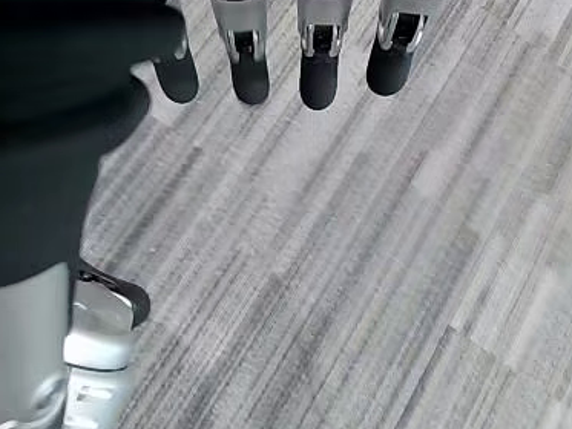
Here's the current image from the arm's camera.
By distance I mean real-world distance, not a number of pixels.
Euclidean distance pixel (313, 86) to pixel (367, 153)	522 mm
farther from camera (pixel (220, 284) vs pixel (505, 176))	pixel (505, 176)
distance pixel (540, 25) to pixel (236, 426)	755 mm
